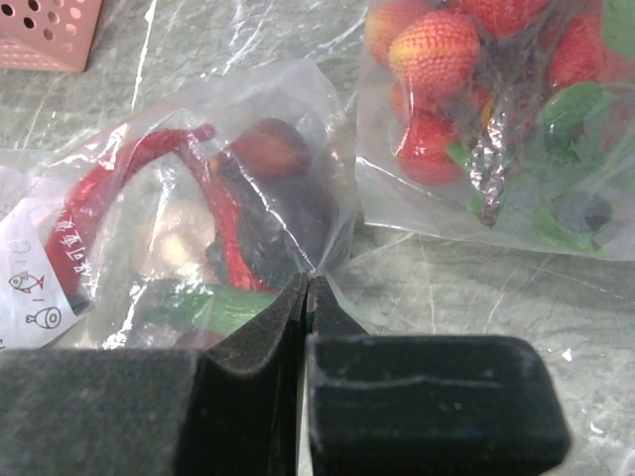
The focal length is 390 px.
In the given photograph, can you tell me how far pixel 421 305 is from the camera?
0.226m

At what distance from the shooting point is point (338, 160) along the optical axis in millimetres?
244

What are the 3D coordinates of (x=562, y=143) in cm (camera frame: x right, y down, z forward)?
(9.1, -3.5, 14.9)

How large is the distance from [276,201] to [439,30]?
0.387 ft

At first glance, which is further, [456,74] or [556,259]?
[556,259]

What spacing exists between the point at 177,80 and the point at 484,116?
25.4 centimetres

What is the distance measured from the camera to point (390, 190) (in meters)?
0.171

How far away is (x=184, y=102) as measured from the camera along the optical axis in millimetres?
302

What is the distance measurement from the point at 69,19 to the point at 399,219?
344 mm

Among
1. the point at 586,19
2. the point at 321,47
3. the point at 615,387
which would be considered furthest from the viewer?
the point at 321,47

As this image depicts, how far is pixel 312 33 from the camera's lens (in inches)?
10.77

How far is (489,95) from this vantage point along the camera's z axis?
0.157 meters

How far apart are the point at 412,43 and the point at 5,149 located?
1.377ft

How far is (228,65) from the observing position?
0.297 m

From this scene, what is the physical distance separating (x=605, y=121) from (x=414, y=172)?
0.239 ft

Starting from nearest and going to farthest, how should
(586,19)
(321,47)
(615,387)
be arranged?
(586,19) → (615,387) → (321,47)

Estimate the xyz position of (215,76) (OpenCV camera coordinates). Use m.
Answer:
(-0.084, -0.122, 0.300)

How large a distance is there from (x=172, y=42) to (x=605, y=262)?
0.345 meters

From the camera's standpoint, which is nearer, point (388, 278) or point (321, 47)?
point (388, 278)

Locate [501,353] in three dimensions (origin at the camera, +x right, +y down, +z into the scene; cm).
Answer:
(1.7, 1.1, 3.6)

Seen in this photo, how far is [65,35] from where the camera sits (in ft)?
1.082

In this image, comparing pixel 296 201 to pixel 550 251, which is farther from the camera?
pixel 296 201

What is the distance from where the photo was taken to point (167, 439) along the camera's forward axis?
30 mm
